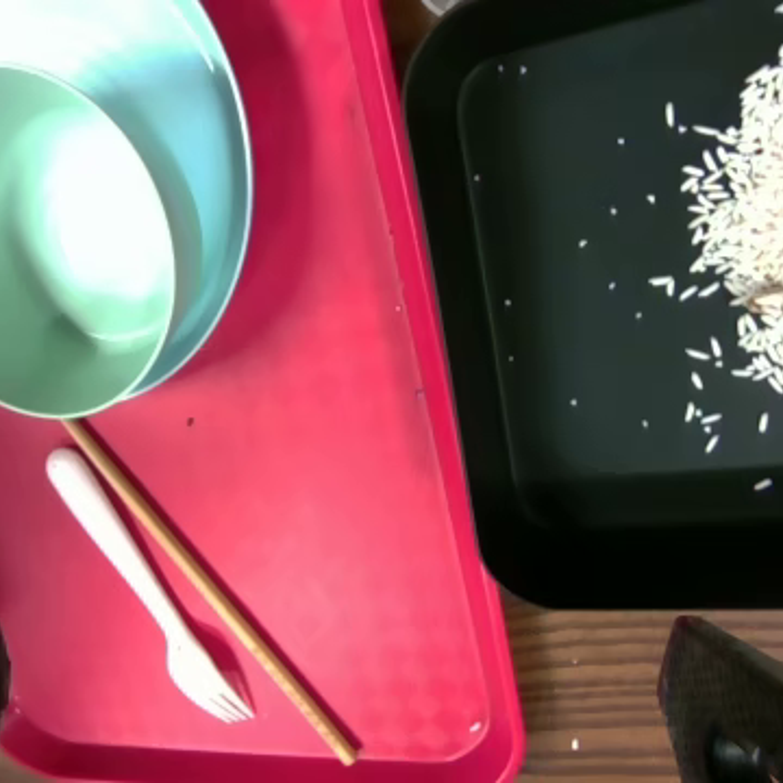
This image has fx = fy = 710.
[INFO] gripper approach offset of the blue plate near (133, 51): 20.5 centimeters
[INFO] depth reading for the red tray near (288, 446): 28.8 centimeters
[INFO] the red tray L-R distance from jaws: left: 1.9 centimeters
[INFO] finger alignment to the blue plate: left: 7.2 centimeters, up: 7.7 centimeters
